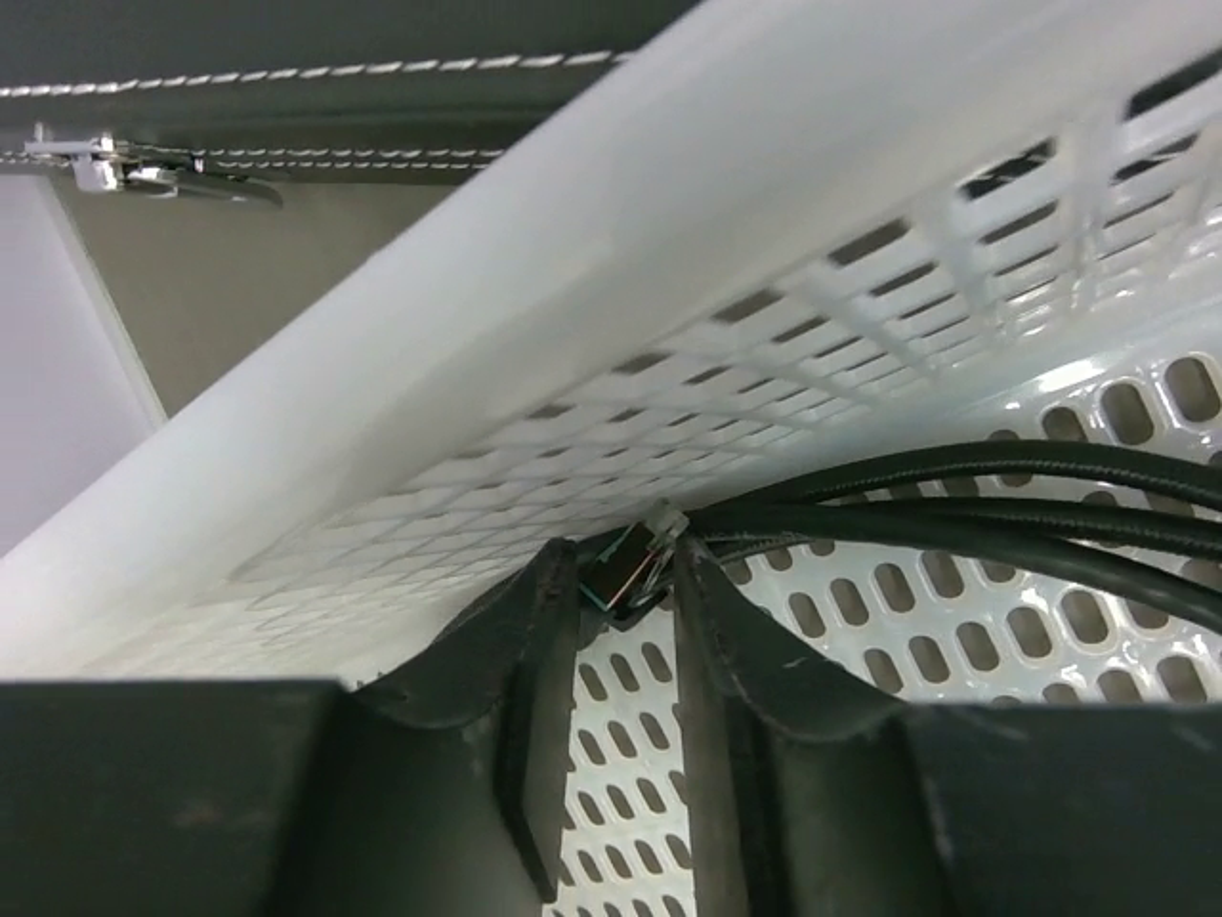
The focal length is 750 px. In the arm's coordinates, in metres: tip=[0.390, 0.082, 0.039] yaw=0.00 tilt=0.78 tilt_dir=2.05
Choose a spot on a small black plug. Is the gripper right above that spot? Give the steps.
Small black plug: pixel (644, 554)
Where the gripper would land: (647, 541)
Offset right in the picture ≈ -0.001 m
Offset up in the picture ≈ -0.003 m
Picture right, in the arm's axes = (cos(yaw), sin(yaw)) = (cos(0.00), sin(0.00)) = (1.000, 0.000)
Picture up, in the arm's axes = (-sin(yaw), cos(yaw)) = (0.000, 1.000)
Move = offset right × picture right + offset up × picture up = -0.001 × (1.000, 0.000) + (-0.003) × (0.000, 1.000) = (-0.001, -0.003) m
Target = tip + move = (0.390, 0.082) + (-0.001, -0.003) = (0.389, 0.079) m
Length of the move = √((-0.001)² + (-0.003)²) = 0.003 m
Lined up (within 0.02 m)? 0.003 < 0.02, so yes
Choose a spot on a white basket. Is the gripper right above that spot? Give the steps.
White basket: pixel (573, 327)
Where the gripper would land: (647, 541)
Offset right in the picture ≈ 0.027 m, after correcting for the viewing angle (in raw pixels, the point is left of the landing spot)
Offset up in the picture ≈ 0.047 m
Picture right, in the arm's axes = (cos(yaw), sin(yaw)) = (cos(0.00), sin(0.00)) = (1.000, 0.000)
Picture up, in the arm's axes = (-sin(yaw), cos(yaw)) = (0.000, 1.000)
Move = offset right × picture right + offset up × picture up = 0.027 × (1.000, 0.000) + 0.047 × (0.000, 1.000) = (0.027, 0.047) m
Target = tip + move = (0.390, 0.082) + (0.027, 0.047) = (0.417, 0.129) m
Length of the move = √(0.027² + 0.047²) = 0.054 m
Lined up (within 0.02 m)? 0.054 ≥ 0.02, so no
